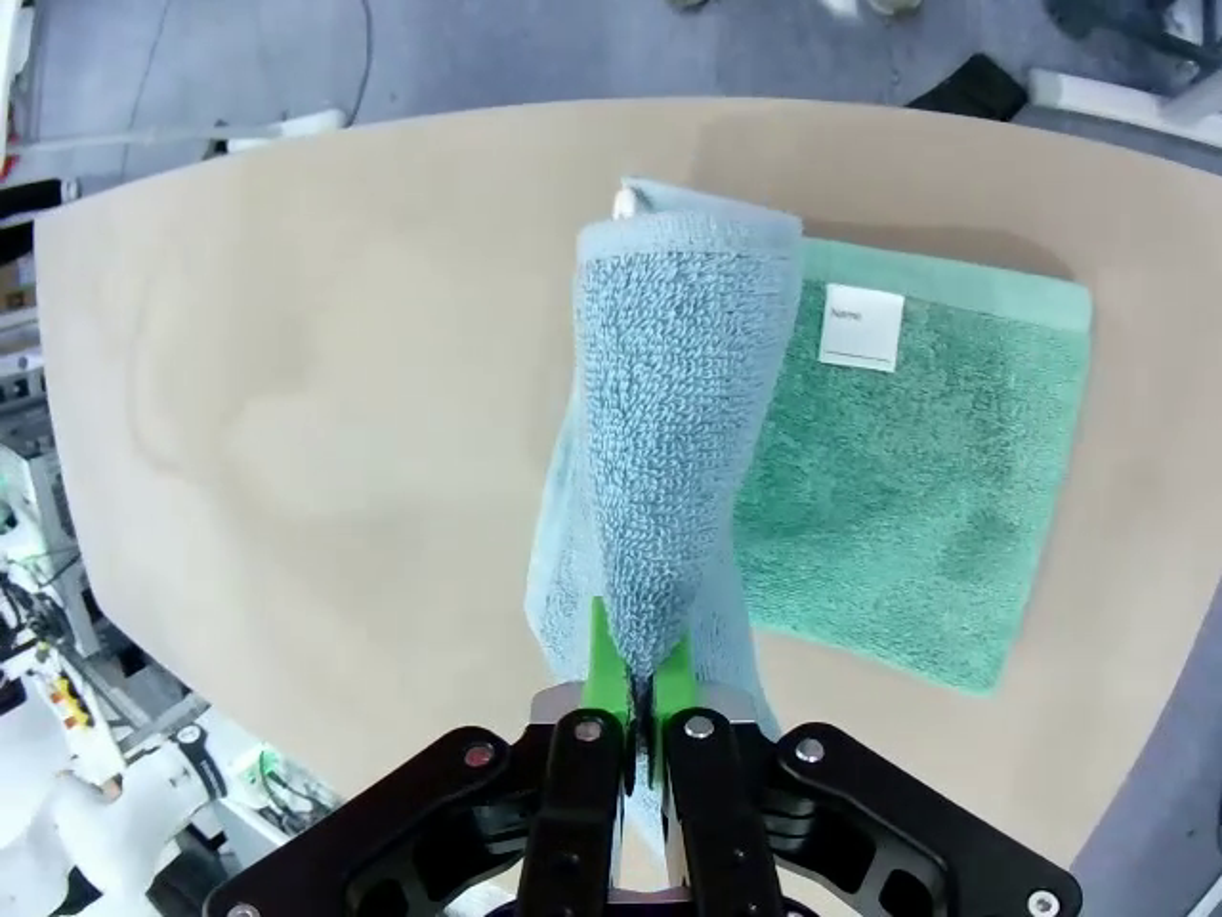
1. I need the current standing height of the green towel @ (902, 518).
3.2 cm.
